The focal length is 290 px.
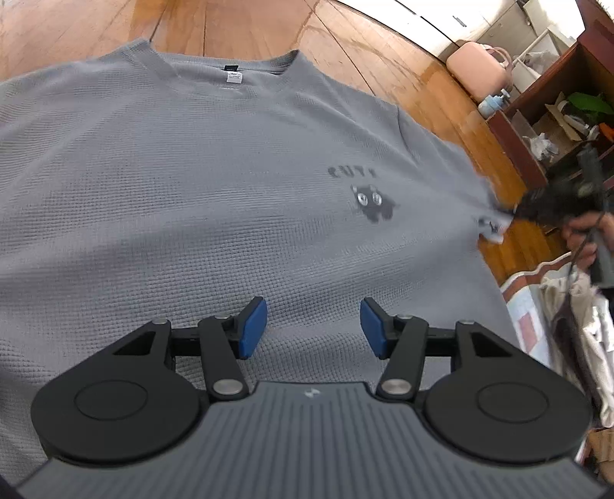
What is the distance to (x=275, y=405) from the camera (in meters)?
0.054

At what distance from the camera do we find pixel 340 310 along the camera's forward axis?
176 millimetres

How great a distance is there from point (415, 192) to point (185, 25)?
0.386 metres

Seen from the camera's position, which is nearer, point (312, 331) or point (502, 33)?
point (312, 331)

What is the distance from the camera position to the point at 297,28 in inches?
17.28

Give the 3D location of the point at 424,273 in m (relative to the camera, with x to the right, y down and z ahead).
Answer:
(0.097, 0.026, 0.234)

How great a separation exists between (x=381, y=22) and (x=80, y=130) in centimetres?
112.1

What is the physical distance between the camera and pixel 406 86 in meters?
0.541

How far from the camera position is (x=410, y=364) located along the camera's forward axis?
0.070 m

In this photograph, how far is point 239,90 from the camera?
233 millimetres

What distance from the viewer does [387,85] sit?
0.484 m

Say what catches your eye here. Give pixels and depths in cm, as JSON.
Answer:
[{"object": "grey waffle-knit T-shirt", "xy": [191, 184], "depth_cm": 17.4}, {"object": "pink bag", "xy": [478, 69], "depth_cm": 87.1}, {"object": "patterned mat", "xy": [526, 299], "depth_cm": 36.6}, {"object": "wooden floor", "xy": [268, 27], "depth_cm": 38.8}]

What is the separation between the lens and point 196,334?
0.304ft

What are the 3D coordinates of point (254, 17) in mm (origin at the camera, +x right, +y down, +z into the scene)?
(-103, -404, 388)

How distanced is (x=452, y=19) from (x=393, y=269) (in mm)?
1233

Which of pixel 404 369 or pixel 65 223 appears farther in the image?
pixel 65 223

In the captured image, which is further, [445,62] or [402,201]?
[445,62]

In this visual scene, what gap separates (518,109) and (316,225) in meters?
1.037
